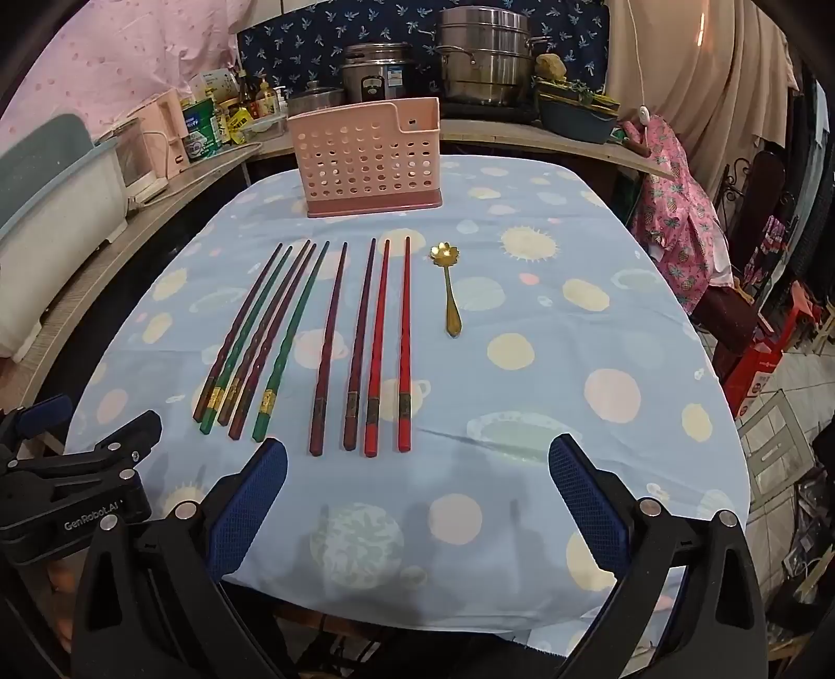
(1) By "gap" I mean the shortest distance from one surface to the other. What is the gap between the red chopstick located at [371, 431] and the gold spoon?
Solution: Approximately 4.3 centimetres.
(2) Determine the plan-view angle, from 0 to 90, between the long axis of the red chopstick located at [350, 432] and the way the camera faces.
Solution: Approximately 3 deg.
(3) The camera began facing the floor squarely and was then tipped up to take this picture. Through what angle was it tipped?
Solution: Approximately 42 deg.
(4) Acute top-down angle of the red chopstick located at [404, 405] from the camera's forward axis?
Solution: Approximately 3 deg.
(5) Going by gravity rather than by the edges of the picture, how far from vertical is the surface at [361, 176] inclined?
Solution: Approximately 2 deg.
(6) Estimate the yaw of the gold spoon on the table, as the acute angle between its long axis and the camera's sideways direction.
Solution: Approximately 87 deg.
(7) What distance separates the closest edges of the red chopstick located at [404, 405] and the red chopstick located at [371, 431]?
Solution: Approximately 1.2 centimetres.
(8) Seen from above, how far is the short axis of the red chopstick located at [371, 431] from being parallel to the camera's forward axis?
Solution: Approximately 89 deg.
